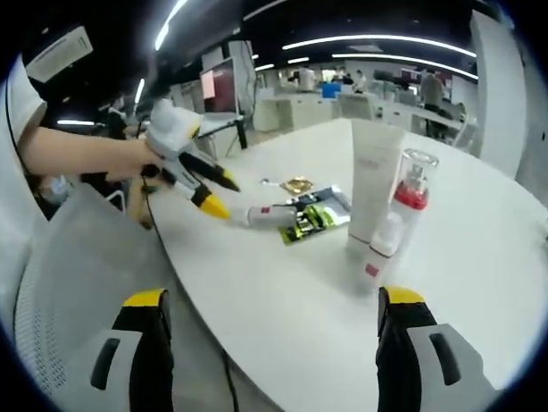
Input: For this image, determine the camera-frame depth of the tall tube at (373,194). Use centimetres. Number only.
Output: 19.7
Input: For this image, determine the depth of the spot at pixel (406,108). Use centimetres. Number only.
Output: 190.2
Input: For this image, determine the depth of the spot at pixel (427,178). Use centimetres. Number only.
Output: 13.9
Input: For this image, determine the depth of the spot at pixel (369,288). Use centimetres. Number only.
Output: 19.4
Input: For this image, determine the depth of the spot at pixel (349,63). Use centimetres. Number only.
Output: 389.6
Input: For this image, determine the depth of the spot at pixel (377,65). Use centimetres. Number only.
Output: 345.1
